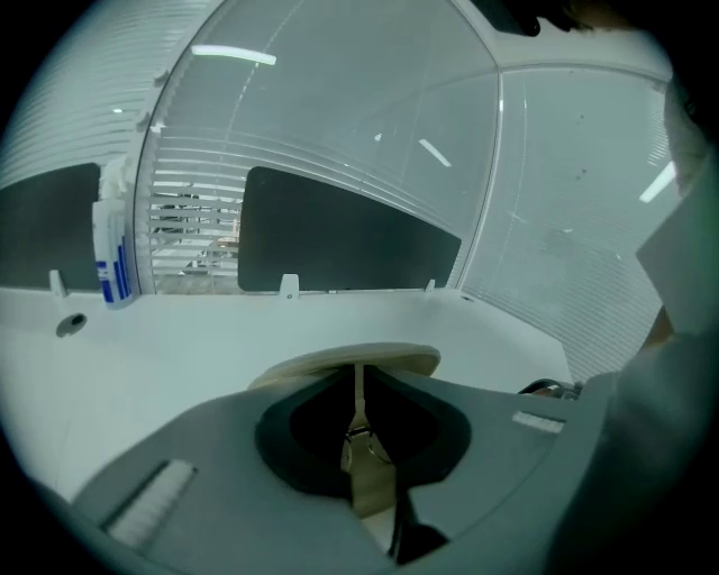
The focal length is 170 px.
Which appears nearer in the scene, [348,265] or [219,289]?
[219,289]

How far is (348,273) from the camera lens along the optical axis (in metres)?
0.44

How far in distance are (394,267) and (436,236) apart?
8.59 inches

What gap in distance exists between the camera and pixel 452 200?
0.61 metres

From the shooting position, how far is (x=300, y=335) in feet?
0.88

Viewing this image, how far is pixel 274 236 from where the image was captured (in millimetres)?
304

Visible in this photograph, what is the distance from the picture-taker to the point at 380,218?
1.374 ft

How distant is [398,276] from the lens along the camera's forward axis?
21.75 inches

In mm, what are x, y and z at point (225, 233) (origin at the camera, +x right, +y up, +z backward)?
(-264, 99, -272)

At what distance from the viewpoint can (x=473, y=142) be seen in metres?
0.55

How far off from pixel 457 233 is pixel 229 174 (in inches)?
33.81

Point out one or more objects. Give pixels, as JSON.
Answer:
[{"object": "blue label", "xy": [114, 253]}]

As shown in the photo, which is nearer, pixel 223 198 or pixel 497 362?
pixel 223 198

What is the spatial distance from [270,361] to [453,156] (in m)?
0.84

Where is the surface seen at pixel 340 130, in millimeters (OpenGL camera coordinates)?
(-45, 358, -315)

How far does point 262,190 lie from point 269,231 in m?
0.08

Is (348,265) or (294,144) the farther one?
(348,265)

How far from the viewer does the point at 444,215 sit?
0.62 meters
